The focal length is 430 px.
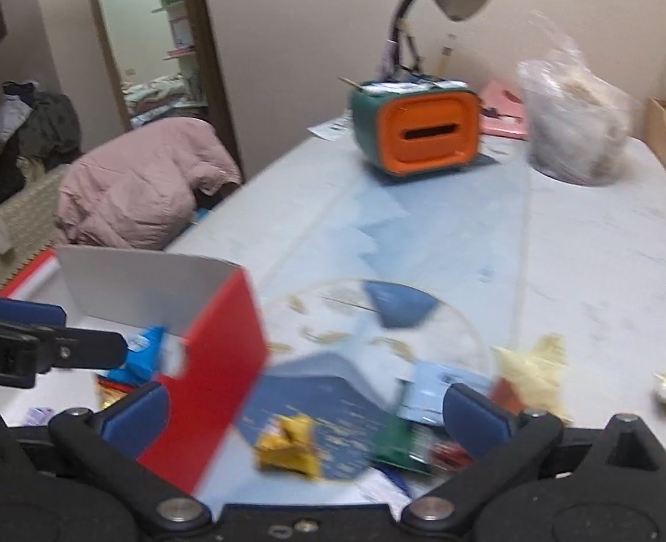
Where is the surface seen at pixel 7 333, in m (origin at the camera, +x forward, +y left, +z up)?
(0.121, 0.119, -0.022)

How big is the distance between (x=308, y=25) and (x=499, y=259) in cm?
92.0

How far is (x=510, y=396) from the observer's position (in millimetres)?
272

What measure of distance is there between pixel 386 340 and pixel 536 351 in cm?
14.7

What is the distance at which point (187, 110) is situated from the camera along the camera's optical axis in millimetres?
3036

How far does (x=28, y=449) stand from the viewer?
6.7 centimetres

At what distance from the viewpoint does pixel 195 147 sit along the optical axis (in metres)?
1.129

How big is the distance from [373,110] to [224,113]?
2439 millimetres

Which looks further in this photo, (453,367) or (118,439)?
(453,367)

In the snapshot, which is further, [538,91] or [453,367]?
[538,91]

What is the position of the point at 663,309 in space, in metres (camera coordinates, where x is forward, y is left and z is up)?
(0.377, -0.380, -0.039)

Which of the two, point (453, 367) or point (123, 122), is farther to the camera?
point (123, 122)

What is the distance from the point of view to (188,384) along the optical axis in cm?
27.7

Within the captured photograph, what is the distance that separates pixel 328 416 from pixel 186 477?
0.128 meters

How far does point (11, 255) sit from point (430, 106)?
1706mm

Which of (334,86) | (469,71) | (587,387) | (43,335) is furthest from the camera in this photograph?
(334,86)

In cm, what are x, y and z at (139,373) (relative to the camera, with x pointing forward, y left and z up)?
(35.4, 17.7, -9.3)

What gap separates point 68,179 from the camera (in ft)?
3.275

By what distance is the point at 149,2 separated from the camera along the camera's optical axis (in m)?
2.833

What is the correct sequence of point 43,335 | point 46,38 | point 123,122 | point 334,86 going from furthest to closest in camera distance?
1. point 123,122
2. point 46,38
3. point 334,86
4. point 43,335

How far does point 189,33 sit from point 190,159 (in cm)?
223.0

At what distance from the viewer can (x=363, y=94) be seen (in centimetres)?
63.6

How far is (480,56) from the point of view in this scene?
925 millimetres
